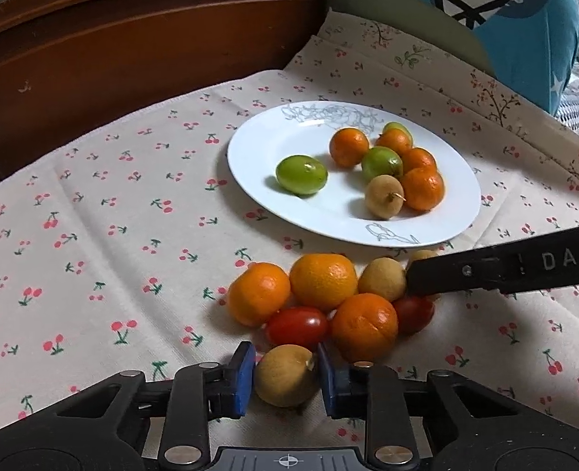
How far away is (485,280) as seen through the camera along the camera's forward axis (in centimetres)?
13.0

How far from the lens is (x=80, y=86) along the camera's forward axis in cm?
30.6

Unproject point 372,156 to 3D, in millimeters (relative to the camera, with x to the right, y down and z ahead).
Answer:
(60, -58, 255)

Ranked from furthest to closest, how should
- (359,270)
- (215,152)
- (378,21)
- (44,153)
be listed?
(378,21)
(44,153)
(215,152)
(359,270)

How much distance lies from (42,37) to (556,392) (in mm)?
488

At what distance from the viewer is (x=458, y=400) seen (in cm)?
7.4

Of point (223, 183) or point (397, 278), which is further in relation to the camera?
point (223, 183)

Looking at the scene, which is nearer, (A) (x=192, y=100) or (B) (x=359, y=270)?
(B) (x=359, y=270)

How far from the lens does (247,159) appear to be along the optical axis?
265mm

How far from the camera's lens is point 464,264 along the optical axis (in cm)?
14.3

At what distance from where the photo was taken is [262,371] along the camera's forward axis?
13.3 cm

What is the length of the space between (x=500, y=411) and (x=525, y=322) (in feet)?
0.49

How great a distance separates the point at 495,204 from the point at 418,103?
0.16 m

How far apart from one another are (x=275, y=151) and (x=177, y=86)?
188mm

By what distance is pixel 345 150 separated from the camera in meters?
0.27

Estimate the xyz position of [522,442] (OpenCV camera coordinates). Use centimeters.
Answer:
(4.7, 4.1, 5.2)

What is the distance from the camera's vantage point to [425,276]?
167mm

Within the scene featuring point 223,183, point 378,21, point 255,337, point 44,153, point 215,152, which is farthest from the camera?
point 378,21

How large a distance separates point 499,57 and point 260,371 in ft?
1.15

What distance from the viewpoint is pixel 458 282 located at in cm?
14.7

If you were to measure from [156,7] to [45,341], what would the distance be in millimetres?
329

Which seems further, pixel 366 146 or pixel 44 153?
pixel 44 153

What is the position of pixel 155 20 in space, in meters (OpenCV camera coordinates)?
(-0.140, -0.230, 0.312)
